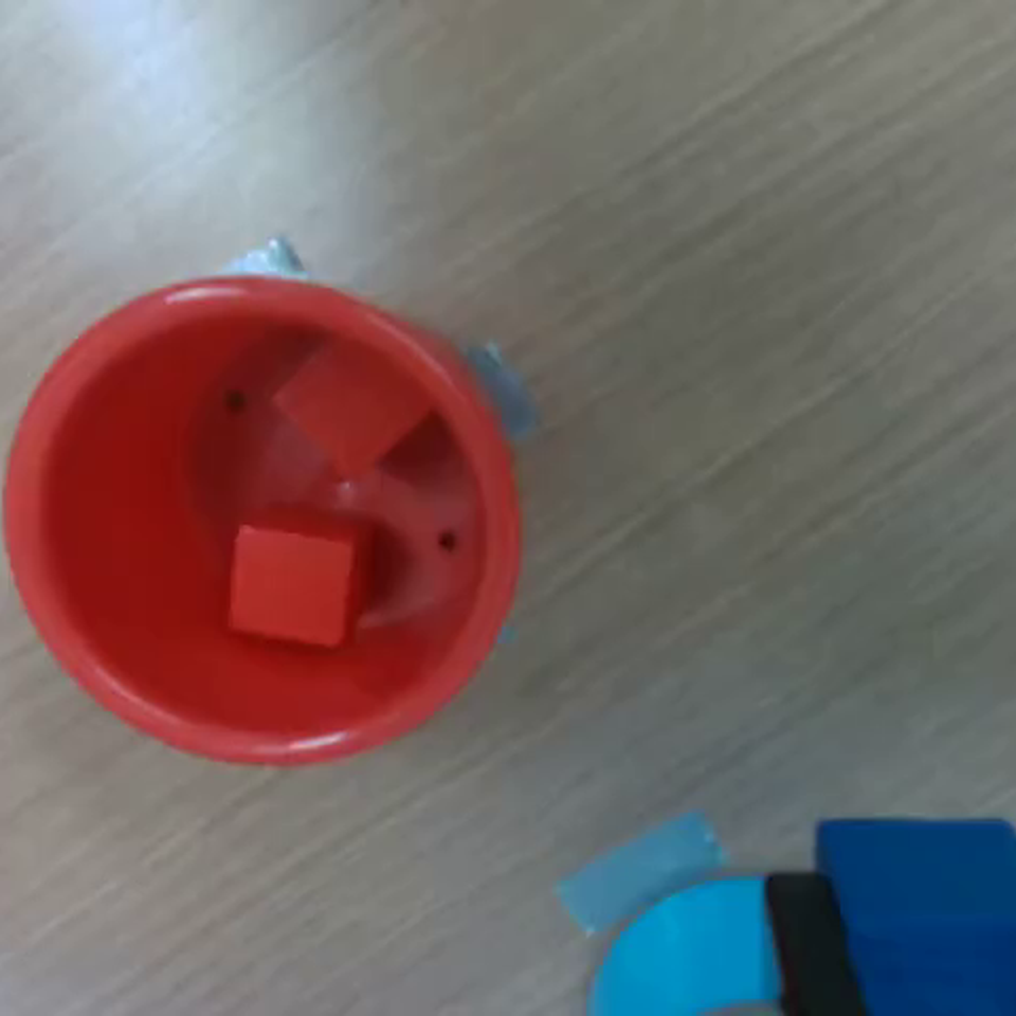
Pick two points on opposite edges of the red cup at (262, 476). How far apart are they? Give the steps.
Real size ≈ 9.3 cm
Opposite edges: (262, 278), (262, 763)
Size in pixels = 763 - 278 = 485 px
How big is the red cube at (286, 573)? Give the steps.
Real size ≈ 2.9 cm
Opposite edges: (233, 565), (365, 586)
Size in pixels = √((365 - 233)² + (586 - 565)²) = 134 px
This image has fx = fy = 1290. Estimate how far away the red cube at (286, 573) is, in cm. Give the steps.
Distance = focal length × real size / size in pixels = 1290 × 2.9 / 134 = 27.9 cm
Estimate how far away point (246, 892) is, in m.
0.34
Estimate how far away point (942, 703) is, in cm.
33.4
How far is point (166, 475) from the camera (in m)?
0.30
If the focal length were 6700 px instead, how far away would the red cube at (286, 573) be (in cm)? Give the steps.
Distance = focal length × real size / size in pixels = 6700 × 2.9 / 134 = 145.0 cm
